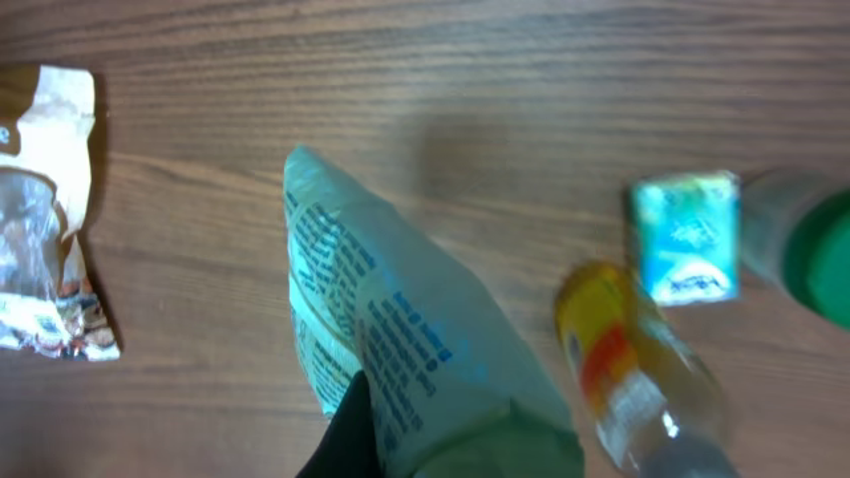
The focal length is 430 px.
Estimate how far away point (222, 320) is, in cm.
33.4
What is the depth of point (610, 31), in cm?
24.1
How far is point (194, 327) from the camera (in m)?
0.340
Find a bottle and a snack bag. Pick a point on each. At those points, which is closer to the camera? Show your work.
Bottle: at (651, 391), depth ≈ 18.7 cm
Snack bag: at (55, 324), depth ≈ 32.0 cm
Comparison: 18.7 < 32.0
Closer: bottle
